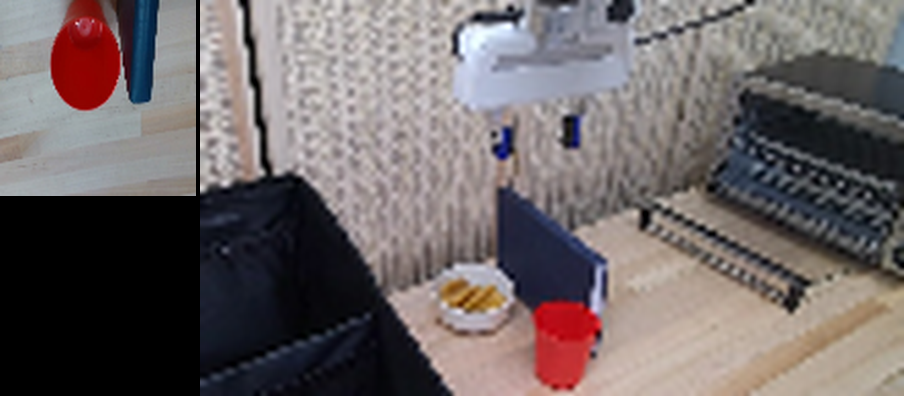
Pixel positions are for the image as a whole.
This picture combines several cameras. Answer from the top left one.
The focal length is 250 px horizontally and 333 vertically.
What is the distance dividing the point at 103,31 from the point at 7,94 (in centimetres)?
15.9

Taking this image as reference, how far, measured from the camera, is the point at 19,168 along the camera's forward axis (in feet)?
1.394

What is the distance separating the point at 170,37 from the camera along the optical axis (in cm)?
34.8

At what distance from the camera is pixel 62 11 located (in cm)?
32.6

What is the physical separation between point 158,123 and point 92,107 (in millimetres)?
157

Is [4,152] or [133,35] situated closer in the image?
[133,35]

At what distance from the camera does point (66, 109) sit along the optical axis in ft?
1.261

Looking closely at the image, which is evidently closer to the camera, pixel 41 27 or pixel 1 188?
pixel 41 27

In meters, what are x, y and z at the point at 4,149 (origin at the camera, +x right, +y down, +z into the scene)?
(-0.151, 0.063, 0.409)

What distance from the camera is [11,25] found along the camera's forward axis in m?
0.330

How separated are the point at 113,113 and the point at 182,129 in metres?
0.113

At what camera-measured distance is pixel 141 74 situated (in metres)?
0.206

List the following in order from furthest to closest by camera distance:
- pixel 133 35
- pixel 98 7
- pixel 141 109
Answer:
pixel 141 109 > pixel 98 7 > pixel 133 35

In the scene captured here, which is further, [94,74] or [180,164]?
[180,164]

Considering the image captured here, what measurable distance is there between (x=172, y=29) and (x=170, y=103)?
8.8 centimetres

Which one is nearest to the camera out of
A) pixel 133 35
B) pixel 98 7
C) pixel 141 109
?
pixel 133 35

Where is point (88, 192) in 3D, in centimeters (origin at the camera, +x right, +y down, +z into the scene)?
(-1.7, 12.6, 45.3)

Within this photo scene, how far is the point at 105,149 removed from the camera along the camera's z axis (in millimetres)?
418

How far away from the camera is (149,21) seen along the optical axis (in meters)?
0.192

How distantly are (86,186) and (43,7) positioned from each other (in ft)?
0.805

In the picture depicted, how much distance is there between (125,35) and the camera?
23.5 centimetres

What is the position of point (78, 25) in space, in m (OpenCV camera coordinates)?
(-0.026, -0.073, 0.334)
